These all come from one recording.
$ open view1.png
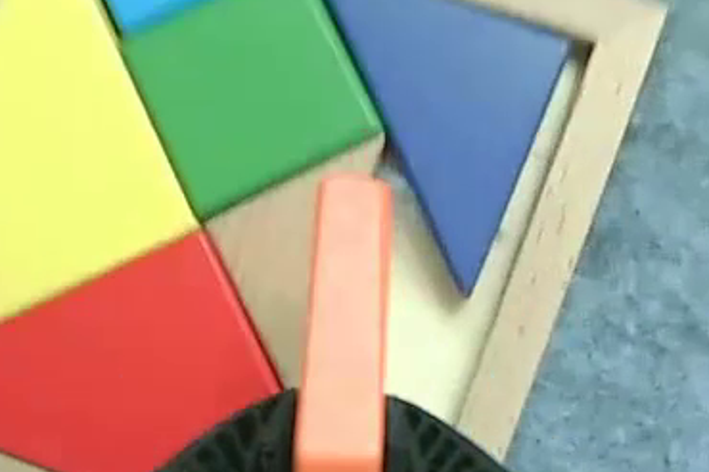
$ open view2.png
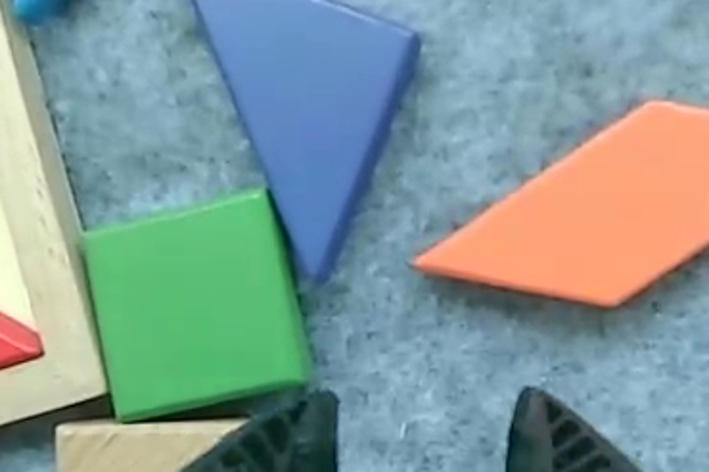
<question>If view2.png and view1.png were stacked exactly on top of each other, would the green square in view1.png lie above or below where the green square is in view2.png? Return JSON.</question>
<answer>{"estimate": "above"}</answer>
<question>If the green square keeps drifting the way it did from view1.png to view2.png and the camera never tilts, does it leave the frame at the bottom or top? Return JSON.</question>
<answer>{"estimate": "bottom"}</answer>
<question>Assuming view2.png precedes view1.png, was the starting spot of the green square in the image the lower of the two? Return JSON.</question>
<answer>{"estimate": "yes"}</answer>
